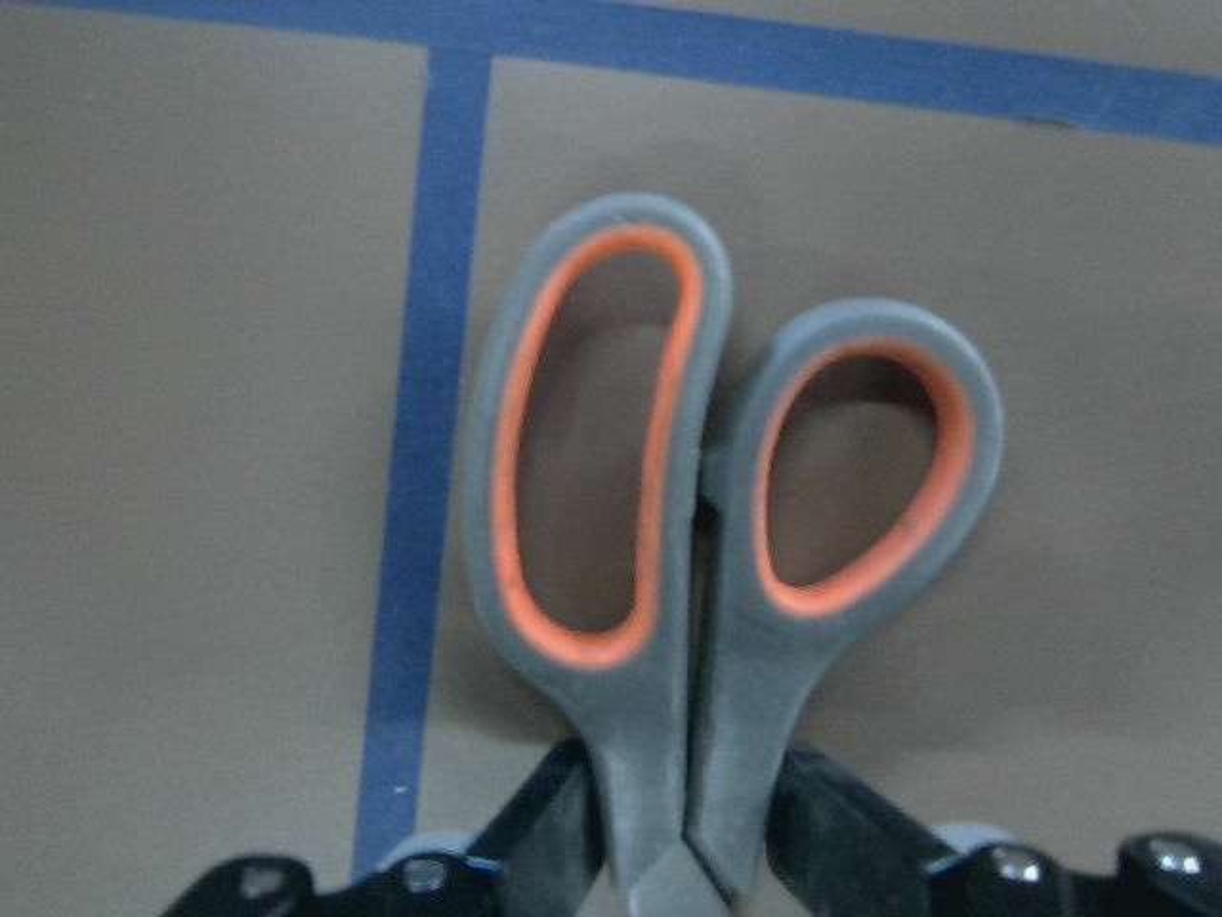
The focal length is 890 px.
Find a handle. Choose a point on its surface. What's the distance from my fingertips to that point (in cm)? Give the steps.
Where the fingertips would meet: pixel (680, 780), depth ≈ 16.0 cm
Handle: pixel (617, 679), depth ≈ 12.7 cm
Ahead = object depth - fingertip depth = 12.7 - 16.0 = -3.3 cm
Right of the fingertips ≈ -1.2 cm
Down from the fingertips ≈ -2.6 cm
Straight-line distance = √(ahead² + right² + down²) = √((-3.3)² + (-1.2)² + (-2.6)²) = 4.4 cm
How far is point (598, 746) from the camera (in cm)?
12.9
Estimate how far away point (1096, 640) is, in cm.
14.3
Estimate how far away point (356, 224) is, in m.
0.141
